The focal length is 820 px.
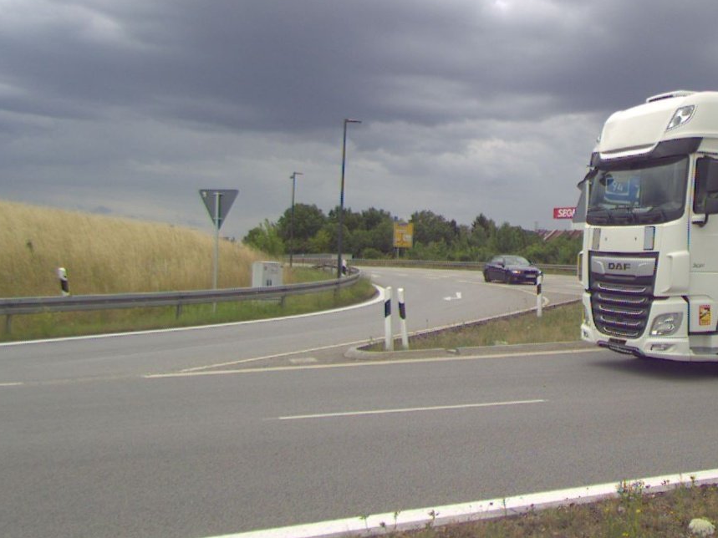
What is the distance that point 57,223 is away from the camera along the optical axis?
30741 mm

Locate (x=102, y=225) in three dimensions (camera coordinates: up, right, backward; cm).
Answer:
(153, -929, -3327)

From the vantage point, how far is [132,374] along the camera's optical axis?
11.3 metres

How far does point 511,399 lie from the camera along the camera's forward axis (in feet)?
28.4

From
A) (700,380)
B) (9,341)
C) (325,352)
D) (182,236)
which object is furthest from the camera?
(182,236)

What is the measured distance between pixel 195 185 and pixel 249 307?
3.57 meters

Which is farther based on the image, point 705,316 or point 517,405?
point 705,316

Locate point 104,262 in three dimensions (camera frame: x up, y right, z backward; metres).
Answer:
(0.17, -7.07, -25.56)

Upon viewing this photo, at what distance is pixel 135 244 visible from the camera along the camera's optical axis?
2886cm

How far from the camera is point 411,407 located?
27.4ft

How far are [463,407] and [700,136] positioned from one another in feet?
17.1

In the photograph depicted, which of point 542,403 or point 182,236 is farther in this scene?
point 182,236

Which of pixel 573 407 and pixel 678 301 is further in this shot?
pixel 678 301

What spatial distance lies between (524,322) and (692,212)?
797 centimetres

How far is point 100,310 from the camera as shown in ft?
65.5

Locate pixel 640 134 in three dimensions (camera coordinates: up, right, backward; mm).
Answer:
(1908, 4119, -11585)

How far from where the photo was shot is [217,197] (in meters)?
23.0

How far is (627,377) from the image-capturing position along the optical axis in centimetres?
1007

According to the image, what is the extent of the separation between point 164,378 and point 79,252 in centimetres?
1580

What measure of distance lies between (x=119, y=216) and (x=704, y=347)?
1288 inches

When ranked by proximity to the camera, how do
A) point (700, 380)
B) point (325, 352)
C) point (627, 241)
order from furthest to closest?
1. point (325, 352)
2. point (627, 241)
3. point (700, 380)

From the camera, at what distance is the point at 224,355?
13094 millimetres

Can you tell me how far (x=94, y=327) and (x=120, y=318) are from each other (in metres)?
1.19
